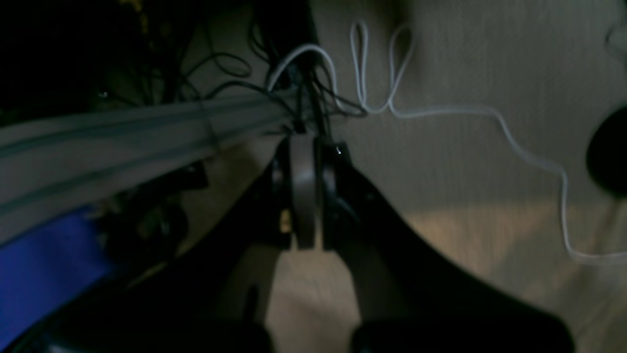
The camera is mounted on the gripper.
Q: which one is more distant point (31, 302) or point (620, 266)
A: Point (620, 266), I'd say.
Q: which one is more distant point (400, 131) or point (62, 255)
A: Point (400, 131), I'd say.
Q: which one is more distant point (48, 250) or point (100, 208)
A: Point (100, 208), I'd say.
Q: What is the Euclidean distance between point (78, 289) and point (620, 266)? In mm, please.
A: Approximately 651 millimeters.
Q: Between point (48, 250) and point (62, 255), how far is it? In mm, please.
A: Estimated: 7 millimeters.
